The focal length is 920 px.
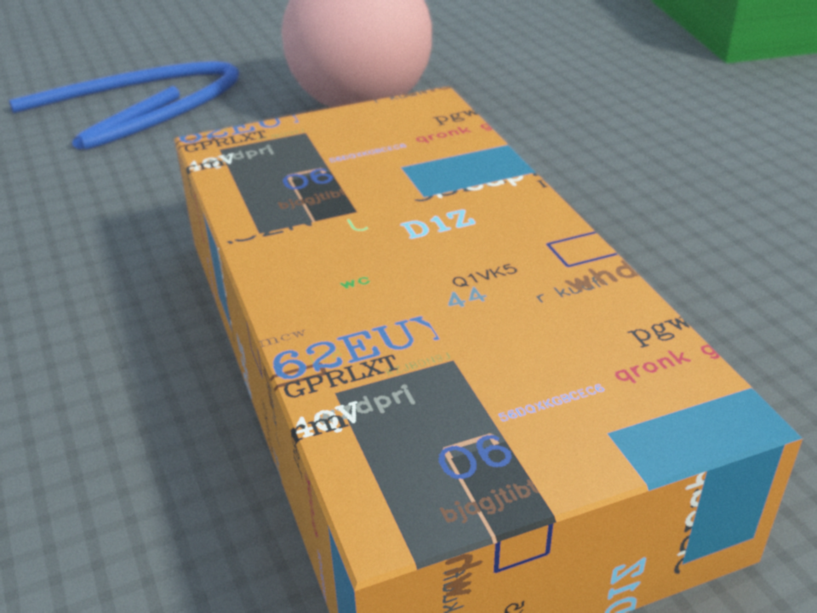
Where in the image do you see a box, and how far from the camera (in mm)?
(470, 372), 185 mm

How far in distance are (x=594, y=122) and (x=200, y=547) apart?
0.746 ft

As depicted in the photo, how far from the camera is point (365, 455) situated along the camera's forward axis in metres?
0.17

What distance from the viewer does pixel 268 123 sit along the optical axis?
27.2cm

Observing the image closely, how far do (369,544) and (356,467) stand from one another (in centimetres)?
1.7

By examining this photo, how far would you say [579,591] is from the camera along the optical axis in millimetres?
173

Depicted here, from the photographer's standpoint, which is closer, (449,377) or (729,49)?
(449,377)

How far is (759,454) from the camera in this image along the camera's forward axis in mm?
168

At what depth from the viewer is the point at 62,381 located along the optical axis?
243 millimetres

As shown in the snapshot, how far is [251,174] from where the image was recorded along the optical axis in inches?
9.82

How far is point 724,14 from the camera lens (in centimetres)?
38.7

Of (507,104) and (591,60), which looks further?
(591,60)

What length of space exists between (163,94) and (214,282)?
0.14m

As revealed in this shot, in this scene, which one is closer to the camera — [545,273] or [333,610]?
[333,610]

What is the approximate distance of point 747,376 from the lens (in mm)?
239

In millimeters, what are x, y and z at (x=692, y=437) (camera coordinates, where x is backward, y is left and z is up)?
(-170, -52, -24)

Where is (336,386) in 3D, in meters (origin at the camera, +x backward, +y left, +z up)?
(-0.182, 0.014, -0.016)

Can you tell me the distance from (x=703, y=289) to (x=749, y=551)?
98 mm
